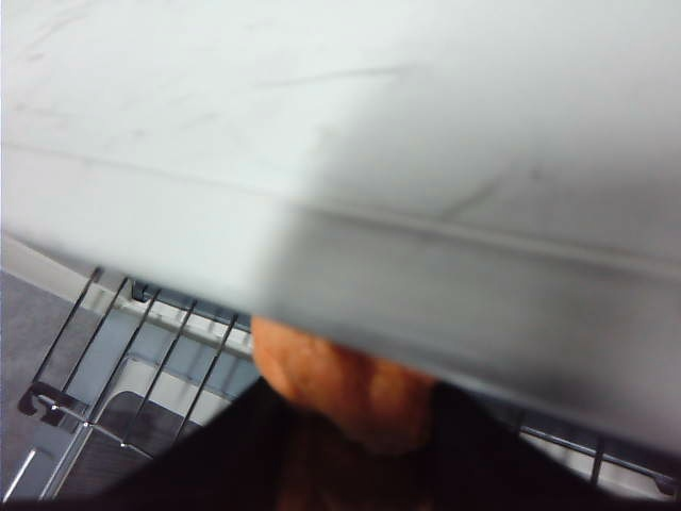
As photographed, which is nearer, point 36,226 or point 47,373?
point 36,226

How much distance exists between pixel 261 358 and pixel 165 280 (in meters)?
0.029

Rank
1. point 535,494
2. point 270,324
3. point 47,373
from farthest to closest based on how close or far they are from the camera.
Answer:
point 47,373
point 270,324
point 535,494

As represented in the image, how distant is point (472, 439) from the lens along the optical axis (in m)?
0.080

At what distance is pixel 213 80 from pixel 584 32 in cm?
5.1

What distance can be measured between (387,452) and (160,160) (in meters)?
0.063

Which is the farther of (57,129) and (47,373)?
(47,373)

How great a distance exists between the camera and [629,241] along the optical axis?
0.171ft

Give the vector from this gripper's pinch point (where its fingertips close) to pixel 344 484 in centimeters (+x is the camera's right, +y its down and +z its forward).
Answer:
(-0.2, 1.2, -3.7)

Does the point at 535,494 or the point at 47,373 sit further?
the point at 47,373

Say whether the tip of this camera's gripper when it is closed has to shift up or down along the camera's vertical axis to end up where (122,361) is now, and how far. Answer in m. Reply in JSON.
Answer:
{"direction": "down", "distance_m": 0.033}

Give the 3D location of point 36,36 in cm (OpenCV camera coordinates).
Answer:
(-6.2, -4.3, 9.5)

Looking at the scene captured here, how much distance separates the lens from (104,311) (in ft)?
0.888

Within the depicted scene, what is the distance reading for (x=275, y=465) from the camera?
0.312 feet

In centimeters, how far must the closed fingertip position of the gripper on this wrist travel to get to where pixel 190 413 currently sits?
17.6

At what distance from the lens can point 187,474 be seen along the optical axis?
7.1 centimetres

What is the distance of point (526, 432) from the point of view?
0.187m

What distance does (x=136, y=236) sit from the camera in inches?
2.66

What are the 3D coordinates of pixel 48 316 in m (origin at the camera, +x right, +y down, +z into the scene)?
(-0.219, 0.046, 0.351)

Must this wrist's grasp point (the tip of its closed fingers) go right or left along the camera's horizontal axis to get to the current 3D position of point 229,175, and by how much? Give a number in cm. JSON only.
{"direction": "left", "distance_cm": 1.8}

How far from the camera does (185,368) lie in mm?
270

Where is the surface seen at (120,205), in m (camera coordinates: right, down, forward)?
(-0.033, -0.007, 0.071)

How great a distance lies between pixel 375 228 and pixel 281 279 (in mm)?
14

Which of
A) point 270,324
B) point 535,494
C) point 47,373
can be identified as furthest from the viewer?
point 47,373

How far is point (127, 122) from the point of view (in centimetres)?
7.7

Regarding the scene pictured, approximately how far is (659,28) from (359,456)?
0.078m
